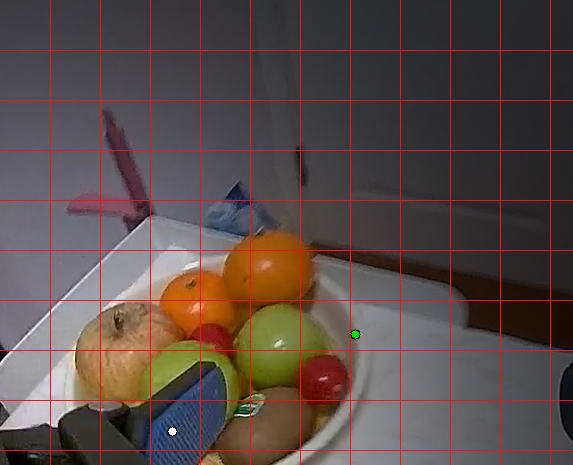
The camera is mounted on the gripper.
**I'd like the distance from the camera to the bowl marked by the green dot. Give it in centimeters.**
39.1 cm.

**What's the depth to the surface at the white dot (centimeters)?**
10.9 cm.

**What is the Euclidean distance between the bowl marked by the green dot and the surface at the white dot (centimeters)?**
29.1 cm.

